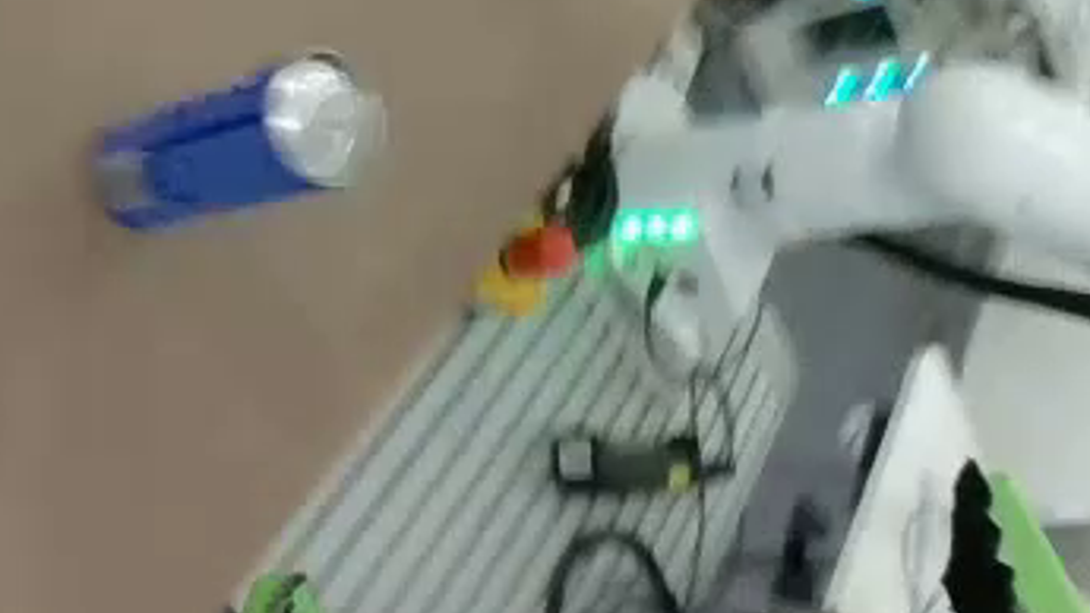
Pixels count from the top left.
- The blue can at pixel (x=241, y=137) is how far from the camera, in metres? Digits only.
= 0.412
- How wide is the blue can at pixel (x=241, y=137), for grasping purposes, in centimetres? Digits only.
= 4.6
